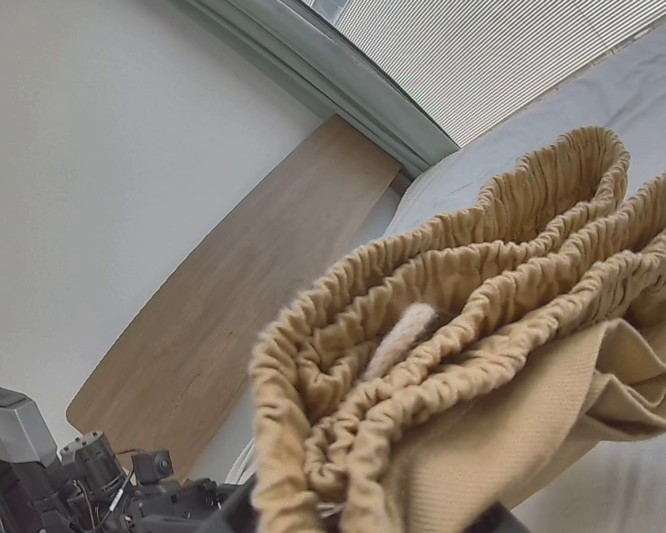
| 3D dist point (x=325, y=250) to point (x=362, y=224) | 196 millimeters |
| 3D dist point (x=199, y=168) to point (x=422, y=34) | 957 millimeters |
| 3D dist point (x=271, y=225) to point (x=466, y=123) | 864 millimeters |
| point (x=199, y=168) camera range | 1081 millimeters |
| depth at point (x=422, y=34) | 953 millimeters |
